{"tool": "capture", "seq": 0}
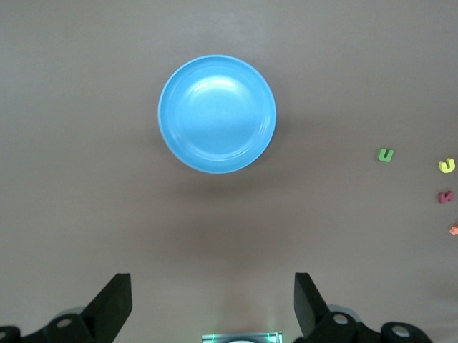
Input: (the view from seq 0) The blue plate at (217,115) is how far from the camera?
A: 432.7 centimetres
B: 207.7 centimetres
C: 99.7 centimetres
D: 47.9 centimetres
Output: D
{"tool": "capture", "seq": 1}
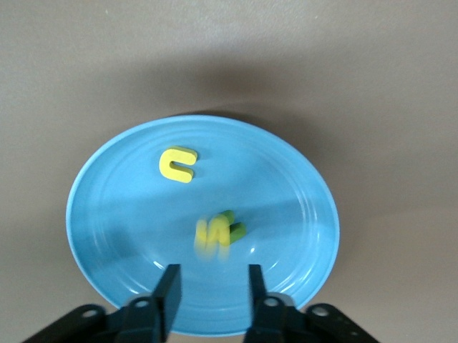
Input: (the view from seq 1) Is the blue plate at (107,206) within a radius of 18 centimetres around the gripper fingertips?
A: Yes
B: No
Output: A
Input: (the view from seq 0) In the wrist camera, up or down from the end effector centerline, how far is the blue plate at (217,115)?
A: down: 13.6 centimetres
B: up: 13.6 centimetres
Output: B
